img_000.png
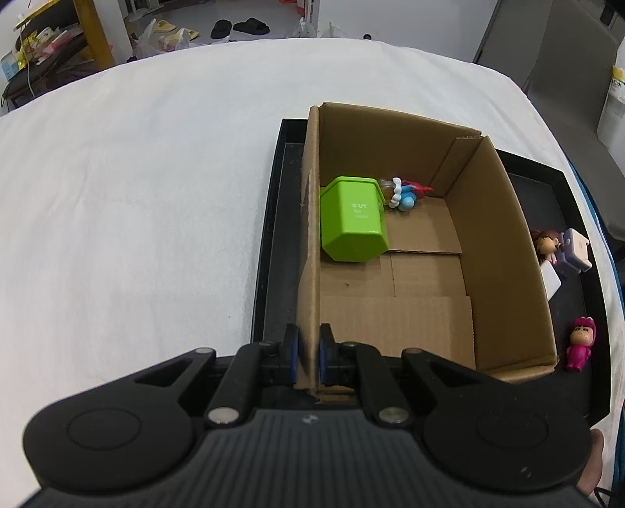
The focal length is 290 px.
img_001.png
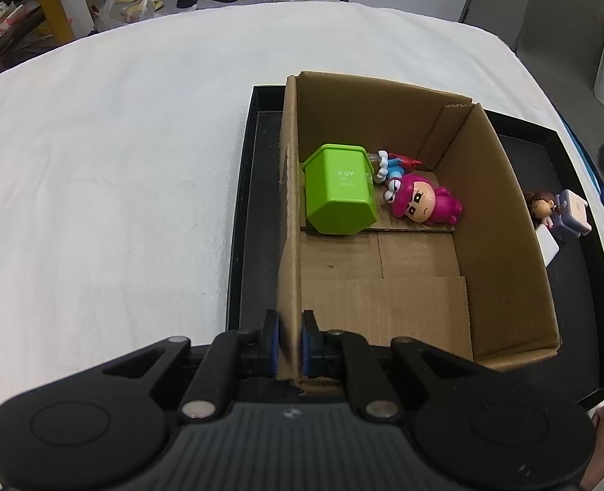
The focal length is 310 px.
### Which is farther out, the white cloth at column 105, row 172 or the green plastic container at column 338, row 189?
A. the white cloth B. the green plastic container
A.

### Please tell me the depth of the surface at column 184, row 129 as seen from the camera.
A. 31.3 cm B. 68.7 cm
A.

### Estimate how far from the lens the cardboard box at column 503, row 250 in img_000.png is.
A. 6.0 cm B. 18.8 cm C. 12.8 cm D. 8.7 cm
B.

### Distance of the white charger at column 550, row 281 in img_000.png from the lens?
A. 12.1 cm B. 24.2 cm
B.

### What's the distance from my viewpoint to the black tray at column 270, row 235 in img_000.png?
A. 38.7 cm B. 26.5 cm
B.

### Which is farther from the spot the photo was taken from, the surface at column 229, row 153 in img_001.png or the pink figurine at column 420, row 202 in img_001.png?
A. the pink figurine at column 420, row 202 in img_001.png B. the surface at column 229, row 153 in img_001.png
B.

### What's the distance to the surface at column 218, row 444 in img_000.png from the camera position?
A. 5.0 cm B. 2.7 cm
A.

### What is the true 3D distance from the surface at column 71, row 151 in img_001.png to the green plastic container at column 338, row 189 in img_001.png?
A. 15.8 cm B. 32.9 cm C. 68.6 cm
B.

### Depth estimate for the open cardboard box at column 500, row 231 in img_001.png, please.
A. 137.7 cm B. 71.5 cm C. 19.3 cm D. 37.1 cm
C.

